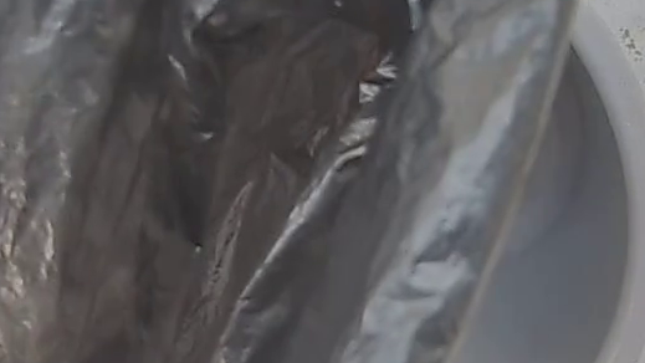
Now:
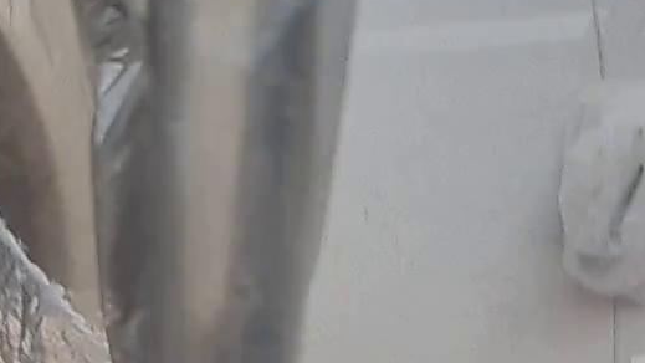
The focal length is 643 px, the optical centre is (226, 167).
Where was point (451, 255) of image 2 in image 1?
out of view
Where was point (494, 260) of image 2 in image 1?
out of view
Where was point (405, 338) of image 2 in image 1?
out of view
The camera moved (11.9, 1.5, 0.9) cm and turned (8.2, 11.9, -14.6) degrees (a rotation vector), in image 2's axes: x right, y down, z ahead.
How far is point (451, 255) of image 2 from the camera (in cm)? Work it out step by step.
In image 1: out of view, so can't triangulate
Estimated depth: about 35.3 cm
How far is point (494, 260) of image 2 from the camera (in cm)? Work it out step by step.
In image 1: out of view, so can't triangulate
Estimated depth: about 34.5 cm
